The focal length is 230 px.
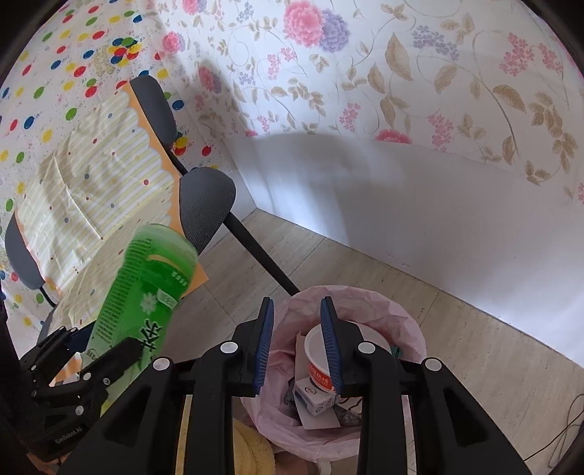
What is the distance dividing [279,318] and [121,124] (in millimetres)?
610

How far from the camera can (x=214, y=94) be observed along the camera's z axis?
637 mm

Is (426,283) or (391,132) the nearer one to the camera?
(391,132)

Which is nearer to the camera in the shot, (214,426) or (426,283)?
(214,426)

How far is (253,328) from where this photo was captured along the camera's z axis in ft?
0.303

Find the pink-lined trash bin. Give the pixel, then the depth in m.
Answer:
(409, 329), 0.273 m

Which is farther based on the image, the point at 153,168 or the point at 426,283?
the point at 426,283

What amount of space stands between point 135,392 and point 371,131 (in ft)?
1.586

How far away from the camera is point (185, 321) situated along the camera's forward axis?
31.14 inches

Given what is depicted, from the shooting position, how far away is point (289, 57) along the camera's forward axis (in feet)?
1.167

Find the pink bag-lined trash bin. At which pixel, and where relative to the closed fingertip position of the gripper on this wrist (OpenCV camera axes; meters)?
(369,303), offset (0.118, 0.050, 0.209)

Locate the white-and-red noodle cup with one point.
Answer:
(319,360)

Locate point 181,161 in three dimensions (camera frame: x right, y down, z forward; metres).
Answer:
(-0.470, -0.366, 0.807)

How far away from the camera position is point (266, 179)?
853 millimetres

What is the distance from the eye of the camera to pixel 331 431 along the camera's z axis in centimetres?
29.5

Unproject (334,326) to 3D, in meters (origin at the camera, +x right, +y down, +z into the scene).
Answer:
(0.017, 0.033, 0.093)

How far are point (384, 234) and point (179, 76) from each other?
0.970 m

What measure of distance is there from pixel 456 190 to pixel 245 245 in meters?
0.388

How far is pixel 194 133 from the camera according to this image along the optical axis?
785mm

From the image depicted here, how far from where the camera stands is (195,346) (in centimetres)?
69.6
